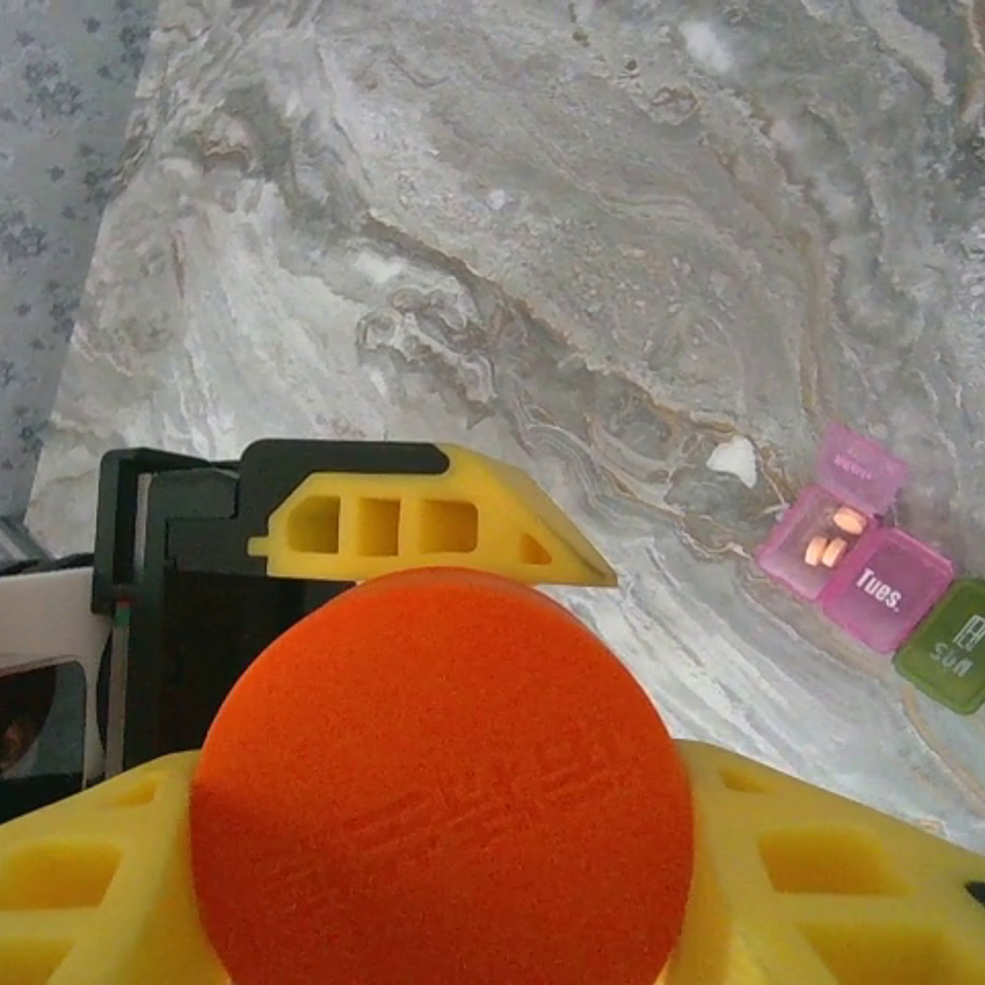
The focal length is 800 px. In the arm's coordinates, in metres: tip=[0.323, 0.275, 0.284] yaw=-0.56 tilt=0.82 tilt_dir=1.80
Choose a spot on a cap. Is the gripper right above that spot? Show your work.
Cap: at (442, 799)
Going straight down, the gripper lands at: (842, 635)
Gap right in the image ≈ 0.014 m, after correcting for the viewing angle (in raw pixels, the point is left of the landing spot)
Gap up in the image ≈ 0.005 m, after correcting for the viewing angle (in raw pixels, the point is below the landing spot)
Image right, in the arm's axes = (cos(yaw), sin(yaw)) = (cos(-0.56), sin(-0.56)) = (0.847, -0.531)
Image up, in the arm's axes = (-sin(yaw), cos(yaw)) = (0.531, 0.847)
Move = gap right × image right + gap up × image up = 0.014 × (0.847, -0.531) + 0.005 × (0.531, 0.847) = (0.015, -0.003) m
Goal = tip + move = (0.323, 0.275) + (0.015, -0.003) = (0.338, 0.272) m
Length of the move = √(0.015² + (-0.003)²) = 0.015 m
Lined up (within 0.02 m)? 0.015 < 0.02, so yes
